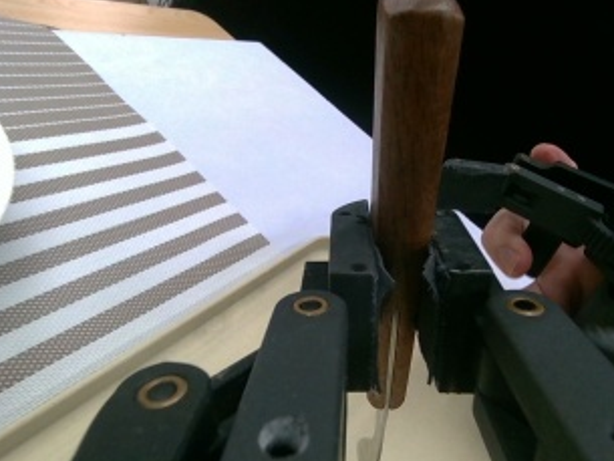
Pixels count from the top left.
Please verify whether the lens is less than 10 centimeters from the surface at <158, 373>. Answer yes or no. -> Yes
